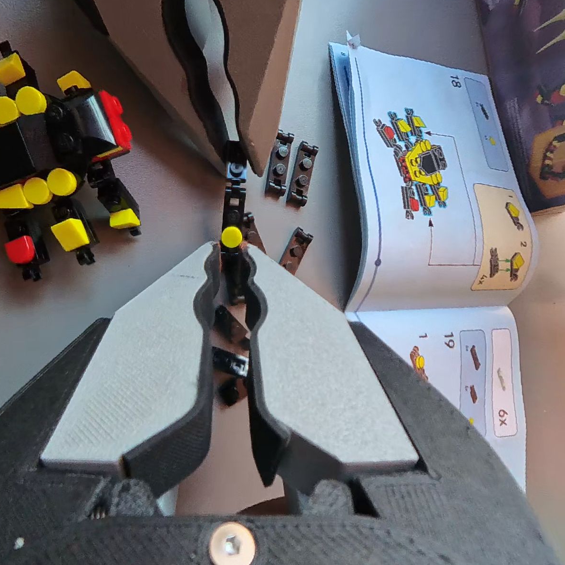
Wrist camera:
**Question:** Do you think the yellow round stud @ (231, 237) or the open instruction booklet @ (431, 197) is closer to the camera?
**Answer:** The yellow round stud

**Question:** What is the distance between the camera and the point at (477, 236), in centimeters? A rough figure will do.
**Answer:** 19 centimeters

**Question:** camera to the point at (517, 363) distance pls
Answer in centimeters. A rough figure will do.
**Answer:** 22 centimeters

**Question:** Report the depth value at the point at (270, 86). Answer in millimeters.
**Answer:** 126 millimeters

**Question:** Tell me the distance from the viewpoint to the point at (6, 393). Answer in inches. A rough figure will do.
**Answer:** 5 inches

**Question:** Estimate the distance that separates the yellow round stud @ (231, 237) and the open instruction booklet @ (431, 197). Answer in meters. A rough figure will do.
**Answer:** 0.10 meters

